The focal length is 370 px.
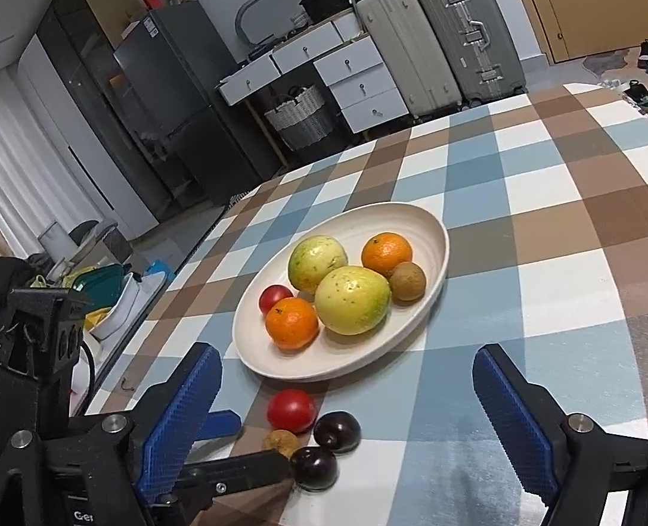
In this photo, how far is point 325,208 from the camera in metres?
0.53

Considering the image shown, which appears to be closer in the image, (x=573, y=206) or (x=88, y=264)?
(x=573, y=206)

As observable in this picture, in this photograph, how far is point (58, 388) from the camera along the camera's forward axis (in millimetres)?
96

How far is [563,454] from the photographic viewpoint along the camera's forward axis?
6.0 centimetres

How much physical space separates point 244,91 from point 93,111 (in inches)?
70.93

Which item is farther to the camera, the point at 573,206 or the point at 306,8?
the point at 306,8

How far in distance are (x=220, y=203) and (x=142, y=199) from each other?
1.09 m

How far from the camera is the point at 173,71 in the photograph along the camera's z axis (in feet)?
7.10

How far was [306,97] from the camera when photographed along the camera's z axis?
2167 mm

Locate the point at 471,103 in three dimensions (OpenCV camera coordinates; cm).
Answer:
(81.5, -89.1, 178.2)

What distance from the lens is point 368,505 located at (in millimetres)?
178

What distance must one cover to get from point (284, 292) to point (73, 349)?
0.828 feet

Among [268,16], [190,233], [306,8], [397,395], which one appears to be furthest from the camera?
[190,233]

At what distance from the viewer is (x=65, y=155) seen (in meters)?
3.16

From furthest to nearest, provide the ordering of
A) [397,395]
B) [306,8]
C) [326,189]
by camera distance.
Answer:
[306,8] > [326,189] > [397,395]

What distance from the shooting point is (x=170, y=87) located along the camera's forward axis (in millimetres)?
2274

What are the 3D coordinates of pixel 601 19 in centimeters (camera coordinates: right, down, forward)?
(180.4, -160.7, 147.1)

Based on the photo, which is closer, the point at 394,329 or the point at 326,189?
the point at 394,329

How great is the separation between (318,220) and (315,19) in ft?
6.27

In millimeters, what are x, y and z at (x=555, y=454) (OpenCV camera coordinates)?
(50, 43, 61)

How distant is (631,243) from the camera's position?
0.20 meters

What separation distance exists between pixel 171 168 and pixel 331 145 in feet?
5.29

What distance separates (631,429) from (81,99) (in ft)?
13.00
